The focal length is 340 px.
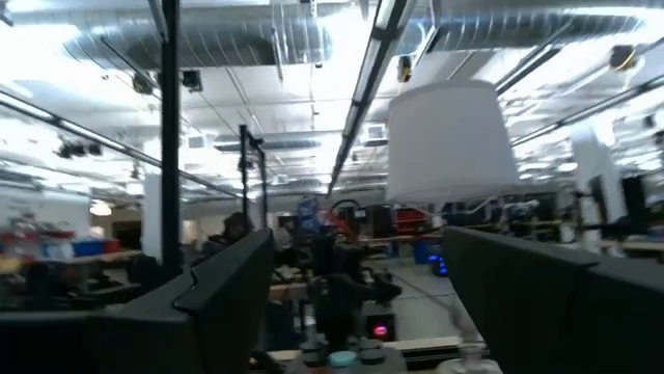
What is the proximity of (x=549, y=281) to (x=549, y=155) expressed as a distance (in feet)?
19.843

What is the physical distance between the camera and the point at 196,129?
499.2 centimetres

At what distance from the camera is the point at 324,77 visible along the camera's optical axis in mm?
3866

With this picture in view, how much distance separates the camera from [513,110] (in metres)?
4.614

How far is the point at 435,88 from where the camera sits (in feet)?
2.035

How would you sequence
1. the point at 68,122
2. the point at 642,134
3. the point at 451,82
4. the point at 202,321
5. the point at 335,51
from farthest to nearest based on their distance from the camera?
the point at 642,134, the point at 68,122, the point at 335,51, the point at 451,82, the point at 202,321

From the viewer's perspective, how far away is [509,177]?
57.3cm

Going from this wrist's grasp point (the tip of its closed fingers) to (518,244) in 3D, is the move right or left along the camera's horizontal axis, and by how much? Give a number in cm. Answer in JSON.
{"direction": "right", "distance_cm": 3.5}

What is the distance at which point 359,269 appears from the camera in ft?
2.201

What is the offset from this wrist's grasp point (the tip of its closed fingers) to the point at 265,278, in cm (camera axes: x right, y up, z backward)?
(-2.9, -0.7, 1.5)

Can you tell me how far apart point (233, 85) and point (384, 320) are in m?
3.109

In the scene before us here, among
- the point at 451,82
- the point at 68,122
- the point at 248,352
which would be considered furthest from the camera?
the point at 68,122

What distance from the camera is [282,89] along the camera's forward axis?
4.143 meters

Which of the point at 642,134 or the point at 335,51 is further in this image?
the point at 642,134

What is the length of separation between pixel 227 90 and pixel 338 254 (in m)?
3.932

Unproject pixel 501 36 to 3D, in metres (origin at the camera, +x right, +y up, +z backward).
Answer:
(1.320, 1.155, -2.586)

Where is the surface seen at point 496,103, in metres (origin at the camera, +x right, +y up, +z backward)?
(0.312, 0.156, -0.632)

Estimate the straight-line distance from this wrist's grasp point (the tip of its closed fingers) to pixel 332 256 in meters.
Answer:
0.600

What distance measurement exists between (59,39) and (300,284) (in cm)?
243.4

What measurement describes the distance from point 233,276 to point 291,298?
1.929 m

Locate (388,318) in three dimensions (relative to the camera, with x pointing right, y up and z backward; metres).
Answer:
(0.456, -1.047, -2.668)

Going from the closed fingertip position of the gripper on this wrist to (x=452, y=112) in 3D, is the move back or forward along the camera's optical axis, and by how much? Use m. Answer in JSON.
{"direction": "forward", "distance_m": 0.491}

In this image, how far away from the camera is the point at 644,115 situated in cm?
429.9

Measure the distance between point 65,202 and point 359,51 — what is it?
14.282 ft

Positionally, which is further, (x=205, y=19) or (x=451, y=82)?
(x=205, y=19)

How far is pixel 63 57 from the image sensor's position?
2.557 meters
